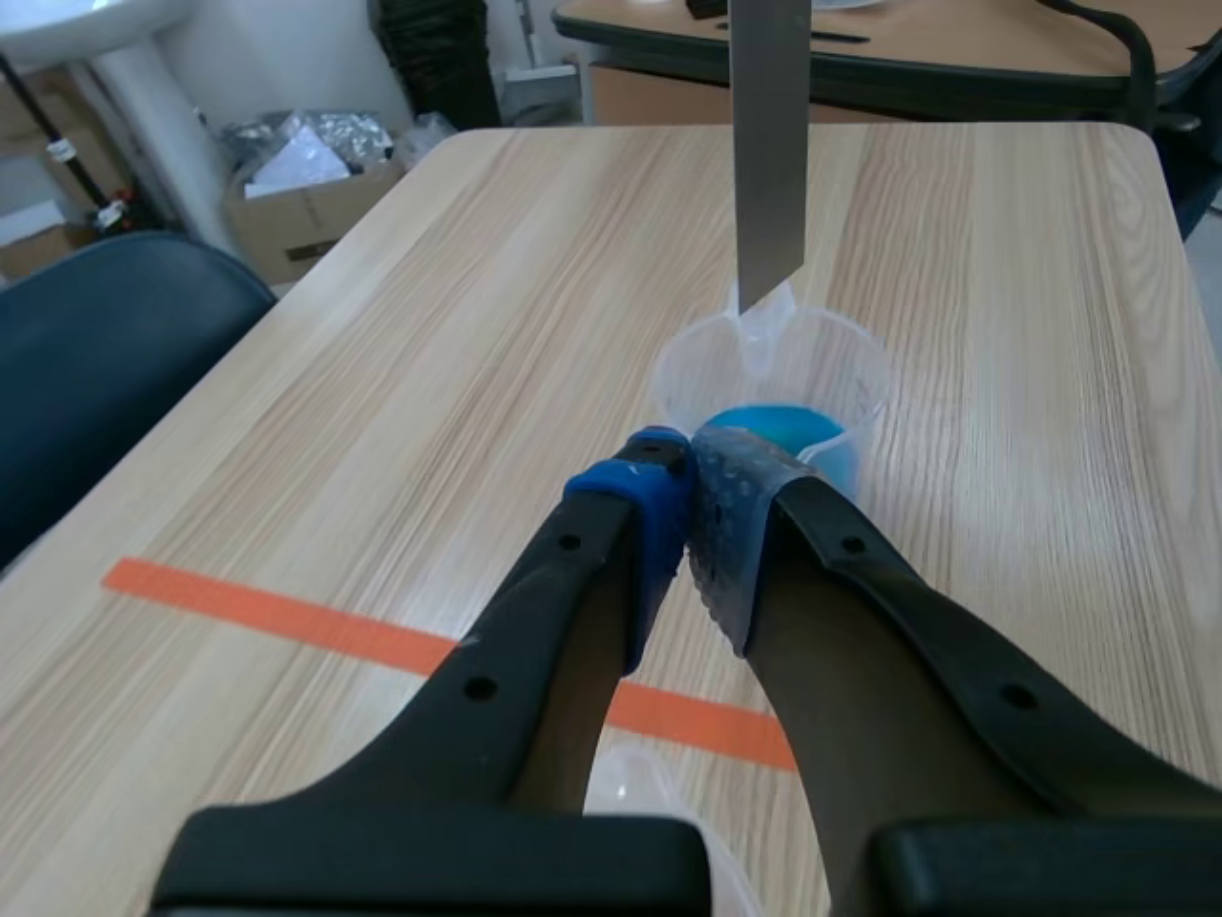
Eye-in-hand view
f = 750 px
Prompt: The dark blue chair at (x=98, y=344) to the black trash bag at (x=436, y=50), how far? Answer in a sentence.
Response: The black trash bag at (x=436, y=50) lies at a distance from the dark blue chair at (x=98, y=344) of about 208 cm.

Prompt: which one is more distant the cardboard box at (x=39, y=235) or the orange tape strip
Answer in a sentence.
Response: Of the pair the cardboard box at (x=39, y=235) and the orange tape strip, the one farther out is the cardboard box.

